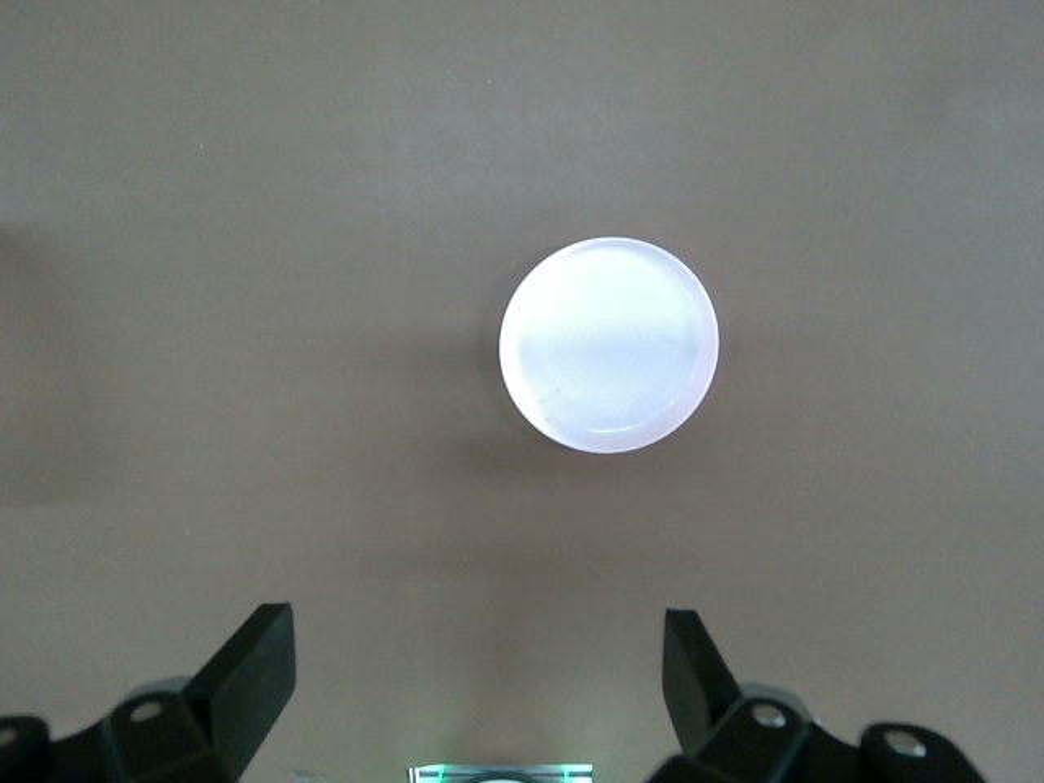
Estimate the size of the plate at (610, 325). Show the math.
Physical size ≈ 18.5 cm
Opposite edges: (499, 345), (718, 345)
Size in the image = 718 - 499 = 219 px
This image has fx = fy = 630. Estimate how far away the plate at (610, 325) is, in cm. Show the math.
Depth = focal length · physical size / size in the image = 630 · 18.5 / 219 = 53.2 cm
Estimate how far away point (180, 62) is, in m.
0.499
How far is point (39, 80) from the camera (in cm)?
50.3
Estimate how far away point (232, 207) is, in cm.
52.6
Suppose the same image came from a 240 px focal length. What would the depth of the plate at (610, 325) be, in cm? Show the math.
Depth = focal length · physical size / size in the image = 240 · 18.5 / 219 = 20.3 cm
